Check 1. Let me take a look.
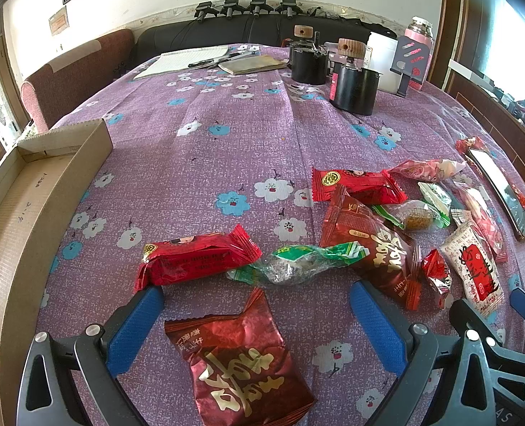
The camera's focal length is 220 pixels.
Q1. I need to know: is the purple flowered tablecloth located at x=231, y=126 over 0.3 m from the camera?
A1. No.

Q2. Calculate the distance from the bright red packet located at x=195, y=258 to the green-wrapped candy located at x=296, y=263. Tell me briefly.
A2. Straight line: 0.049 m.

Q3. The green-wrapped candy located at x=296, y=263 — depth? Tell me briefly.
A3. About 0.105 m from the camera.

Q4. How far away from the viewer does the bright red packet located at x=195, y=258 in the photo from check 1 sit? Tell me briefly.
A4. 0.100 m, roughly.

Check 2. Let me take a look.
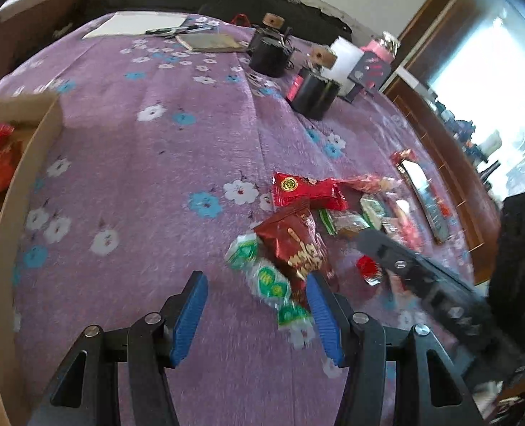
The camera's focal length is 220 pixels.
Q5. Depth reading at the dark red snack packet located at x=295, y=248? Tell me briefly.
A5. Approximately 0.138 m.

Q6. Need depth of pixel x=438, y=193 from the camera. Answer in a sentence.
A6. Its depth is about 0.346 m.

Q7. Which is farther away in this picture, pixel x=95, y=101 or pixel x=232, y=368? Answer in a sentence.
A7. That would be pixel x=95, y=101.

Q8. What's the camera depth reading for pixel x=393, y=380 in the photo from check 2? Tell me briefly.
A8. Approximately 0.131 m.

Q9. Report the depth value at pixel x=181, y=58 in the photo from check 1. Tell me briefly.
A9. 0.410 m, roughly.

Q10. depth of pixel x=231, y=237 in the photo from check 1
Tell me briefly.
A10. Looks like 0.114 m.

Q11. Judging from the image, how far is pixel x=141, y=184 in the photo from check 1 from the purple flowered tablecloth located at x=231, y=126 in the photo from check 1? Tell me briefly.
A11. Approximately 0.100 m.

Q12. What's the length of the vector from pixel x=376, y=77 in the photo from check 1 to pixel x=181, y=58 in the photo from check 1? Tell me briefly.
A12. Around 0.444 m.

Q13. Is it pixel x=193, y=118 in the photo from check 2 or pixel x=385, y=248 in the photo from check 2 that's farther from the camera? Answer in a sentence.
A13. My answer is pixel x=193, y=118 in the photo from check 2.

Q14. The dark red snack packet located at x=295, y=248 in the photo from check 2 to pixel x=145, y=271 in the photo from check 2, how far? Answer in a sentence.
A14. It's about 0.093 m.

